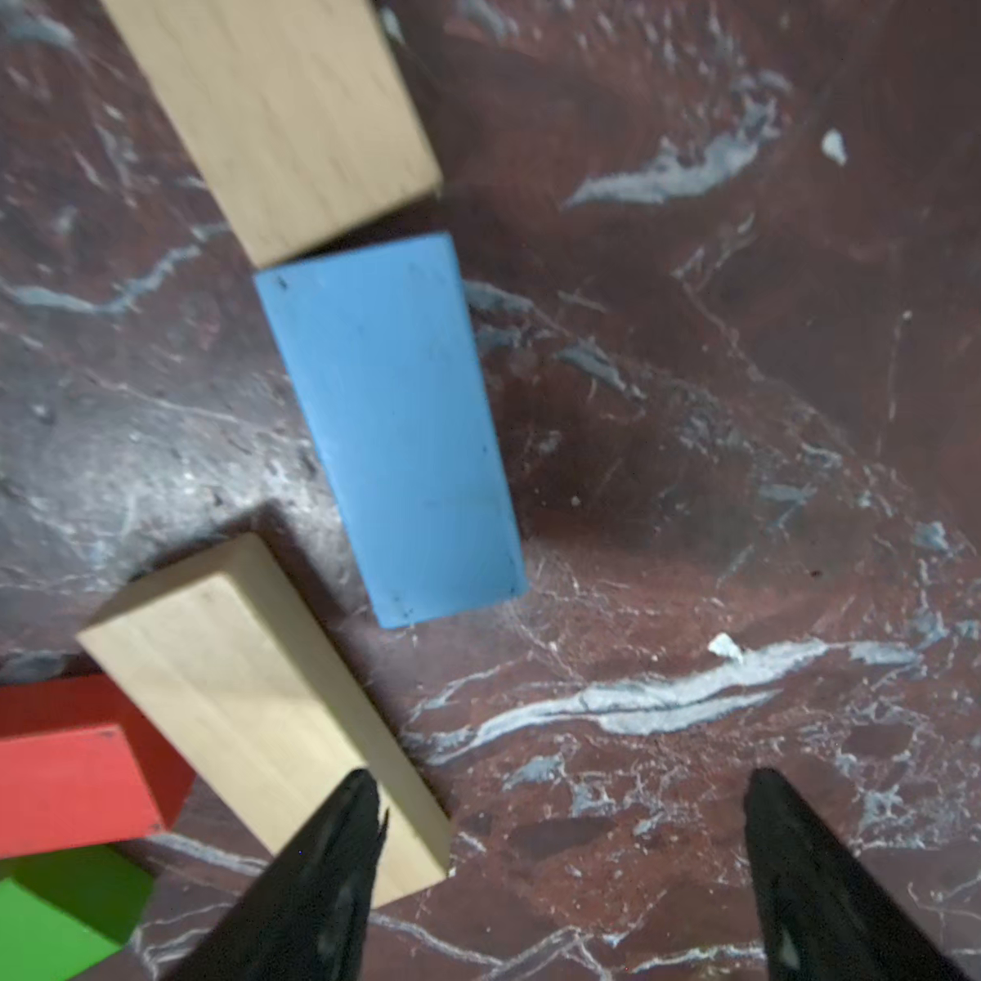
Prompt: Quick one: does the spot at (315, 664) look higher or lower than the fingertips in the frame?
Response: Higher

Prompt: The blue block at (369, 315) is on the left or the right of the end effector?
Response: Left

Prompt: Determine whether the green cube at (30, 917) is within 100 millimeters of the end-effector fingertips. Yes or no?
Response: No

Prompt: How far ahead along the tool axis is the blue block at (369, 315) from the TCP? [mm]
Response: ~21 millimeters

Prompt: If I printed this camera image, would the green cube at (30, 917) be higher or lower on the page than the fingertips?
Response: Lower

